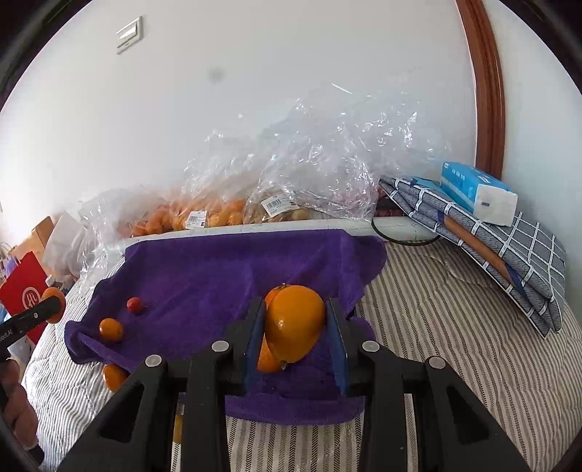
**Between the spot at pixel (321, 124) and the persimmon located at (295, 323), which is further from where the shot was taken? Reply in plain English.**
When the persimmon located at (295, 323) and the spot at pixel (321, 124) are compared by camera distance, the farther is the spot at pixel (321, 124).

**For this image, is the purple towel located at (204, 282) less than 20 cm away from the camera? Yes or no?**
no

**Give the 3D distance separating the spot at pixel (155, 92) and the purple towel located at (204, 282). A rough figure will do. Reply in plain English.**
The vector from the spot at pixel (155, 92) to the purple towel located at (204, 282) has a length of 43 cm.

